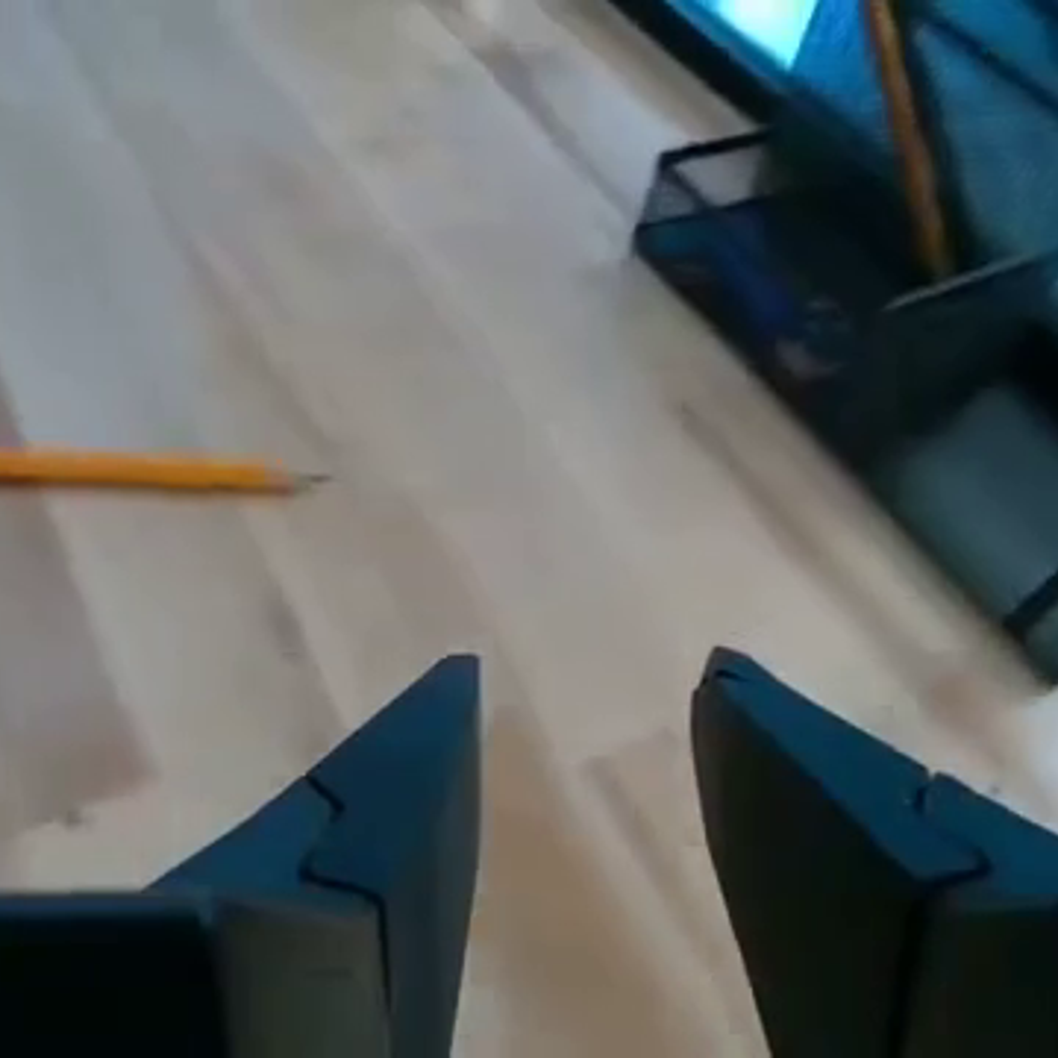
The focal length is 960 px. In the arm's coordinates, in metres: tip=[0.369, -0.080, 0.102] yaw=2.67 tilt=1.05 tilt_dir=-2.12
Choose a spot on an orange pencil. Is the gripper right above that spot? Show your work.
Orange pencil: pixel (903, 110)
Going straight down, the gripper lands at: (490, 967)
Error right in the image: about 0.118 m
Error up in the image: about 0.238 m
Image right, in the arm's axes = (cos(yaw), sin(yaw)) = (cos(2.67), sin(2.67)) = (-0.891, 0.454)
Image up, in the arm's axes = (-sin(yaw), cos(yaw)) = (-0.454, -0.891)
Move = error right * image right + error up * image up = 0.118 * (-0.891, 0.454) + 0.238 * (-0.454, -0.891) = (-0.213, -0.158) m
Goal = tip + move = (0.369, -0.080) + (-0.213, -0.158) = (0.156, -0.238) m
Distance to move = sqrt((-0.213)^2 + (-0.158)^2) = 0.265 m
Lined up (within 0.02 m)? 0.265 >= 0.02, so no
